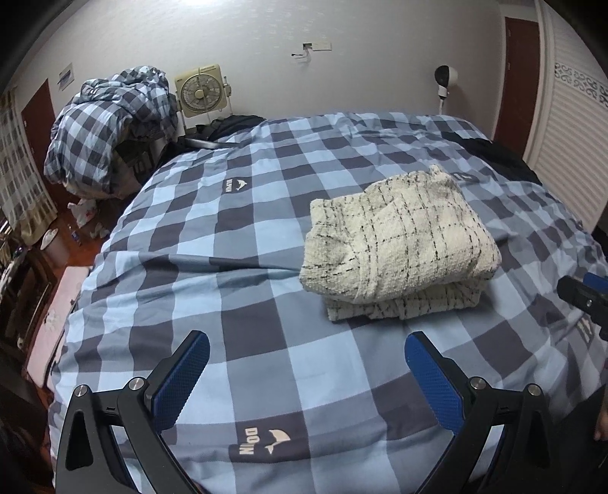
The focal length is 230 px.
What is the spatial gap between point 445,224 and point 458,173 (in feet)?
1.578

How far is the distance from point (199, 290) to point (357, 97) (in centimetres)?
222.6

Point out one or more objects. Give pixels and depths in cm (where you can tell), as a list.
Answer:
- blue checked bed cover (235,235): 41.1 cm
- white louvred wardrobe (570,125)
- box fan (201,93): 132.4 cm

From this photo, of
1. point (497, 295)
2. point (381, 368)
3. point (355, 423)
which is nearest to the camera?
point (355, 423)

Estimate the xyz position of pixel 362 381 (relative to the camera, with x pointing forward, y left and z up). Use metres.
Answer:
(0.237, -0.061, -0.133)

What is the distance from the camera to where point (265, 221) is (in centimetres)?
43.3

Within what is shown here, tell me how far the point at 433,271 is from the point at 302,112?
210.5cm

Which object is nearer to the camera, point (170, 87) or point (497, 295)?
point (497, 295)

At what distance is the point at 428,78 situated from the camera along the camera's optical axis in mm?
1570

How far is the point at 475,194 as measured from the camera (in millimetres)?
480

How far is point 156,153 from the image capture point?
5.896ft

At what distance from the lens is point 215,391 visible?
23.6 cm

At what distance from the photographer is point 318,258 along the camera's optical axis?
24.6cm

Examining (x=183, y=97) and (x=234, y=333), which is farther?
(x=183, y=97)

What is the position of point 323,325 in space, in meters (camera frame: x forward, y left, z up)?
(0.286, -0.019, -0.077)

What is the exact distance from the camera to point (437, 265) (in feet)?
0.718

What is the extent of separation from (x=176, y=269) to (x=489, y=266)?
459 millimetres

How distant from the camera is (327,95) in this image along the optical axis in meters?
1.722
